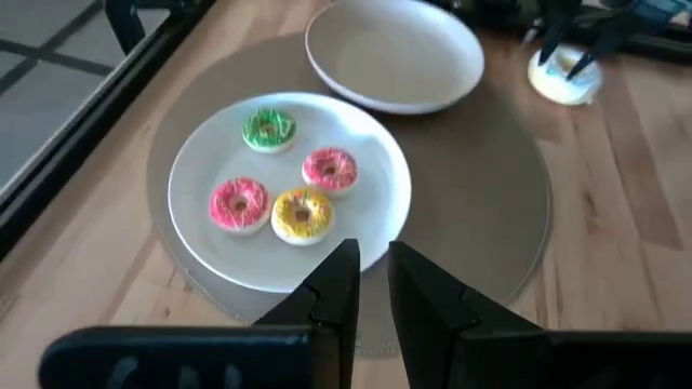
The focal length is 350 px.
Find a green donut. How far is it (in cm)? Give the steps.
Pixel: (270, 124)
Endpoints: (243, 130), (295, 130)
Apparent size = 295 - 243 = 52 px
True size: about 4.8 cm
Depth = focal length * true size / apparent size = 350 * 4.8 / 52 = 32.3 cm
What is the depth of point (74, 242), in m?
0.276
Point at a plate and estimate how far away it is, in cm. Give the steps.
Pixel: (267, 265)
Endpoints: (173, 223), (403, 156)
Apparent size = sqrt((403 - 173)^2 + (223 - 156)^2) = 240 px
True size: about 20.0 cm
Depth = focal length * true size / apparent size = 350 * 20.0 / 240 = 29.2 cm
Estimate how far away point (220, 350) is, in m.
0.035
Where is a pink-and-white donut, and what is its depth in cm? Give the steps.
Pixel: (239, 204)
Endpoints: (210, 206), (268, 206)
Apparent size = 268 - 210 = 58 px
True size: about 4.6 cm
Depth = focal length * true size / apparent size = 350 * 4.6 / 58 = 27.8 cm
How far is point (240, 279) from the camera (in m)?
0.256
